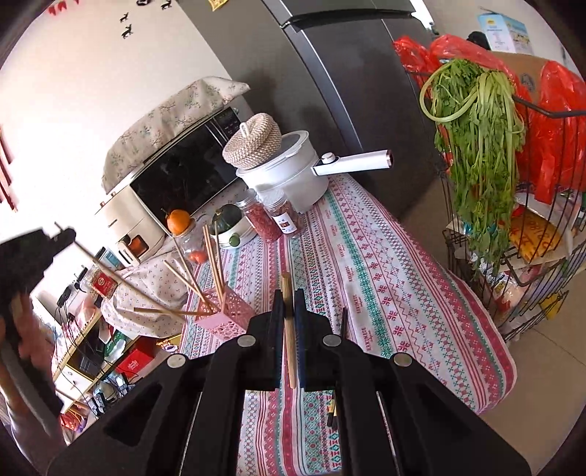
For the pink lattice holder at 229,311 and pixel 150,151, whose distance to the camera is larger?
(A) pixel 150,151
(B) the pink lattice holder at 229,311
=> A
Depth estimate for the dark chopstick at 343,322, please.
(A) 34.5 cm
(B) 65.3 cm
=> A
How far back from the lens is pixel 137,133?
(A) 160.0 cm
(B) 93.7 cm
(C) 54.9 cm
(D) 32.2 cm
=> C
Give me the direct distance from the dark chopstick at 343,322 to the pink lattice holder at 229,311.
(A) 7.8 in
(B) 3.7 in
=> A
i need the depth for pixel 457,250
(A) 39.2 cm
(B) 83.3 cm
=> A
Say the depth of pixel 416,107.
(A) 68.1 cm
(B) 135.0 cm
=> A
